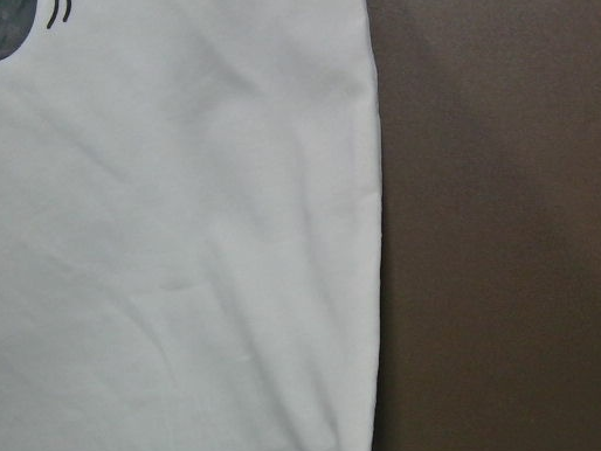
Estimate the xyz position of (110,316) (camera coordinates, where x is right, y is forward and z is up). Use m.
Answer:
(-0.097, 0.277, -0.046)

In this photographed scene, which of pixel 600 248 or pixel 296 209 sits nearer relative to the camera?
pixel 600 248

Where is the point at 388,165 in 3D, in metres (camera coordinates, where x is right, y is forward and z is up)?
(0.039, 0.239, 0.027)

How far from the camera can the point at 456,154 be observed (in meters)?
0.230

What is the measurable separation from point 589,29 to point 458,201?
84mm

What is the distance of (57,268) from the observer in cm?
28.4

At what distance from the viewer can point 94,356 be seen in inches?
10.99

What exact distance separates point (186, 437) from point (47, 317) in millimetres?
97

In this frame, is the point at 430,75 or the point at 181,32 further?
the point at 181,32

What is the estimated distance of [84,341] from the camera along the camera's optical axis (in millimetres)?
280

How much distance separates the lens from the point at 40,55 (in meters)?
0.286

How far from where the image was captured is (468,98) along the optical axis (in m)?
0.229

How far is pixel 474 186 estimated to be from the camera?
0.229 metres

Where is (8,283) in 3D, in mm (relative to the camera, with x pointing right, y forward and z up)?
(-157, 293, -31)

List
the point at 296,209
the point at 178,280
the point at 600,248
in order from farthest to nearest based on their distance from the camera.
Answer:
1. the point at 178,280
2. the point at 296,209
3. the point at 600,248

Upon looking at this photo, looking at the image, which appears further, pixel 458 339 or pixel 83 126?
pixel 83 126

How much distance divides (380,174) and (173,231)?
0.105m

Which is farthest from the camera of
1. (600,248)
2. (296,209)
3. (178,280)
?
(178,280)

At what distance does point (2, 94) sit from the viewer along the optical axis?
0.962 ft

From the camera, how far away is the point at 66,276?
28.3 cm

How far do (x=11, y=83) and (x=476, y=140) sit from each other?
24.0 centimetres

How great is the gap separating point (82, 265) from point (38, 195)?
4.5 centimetres
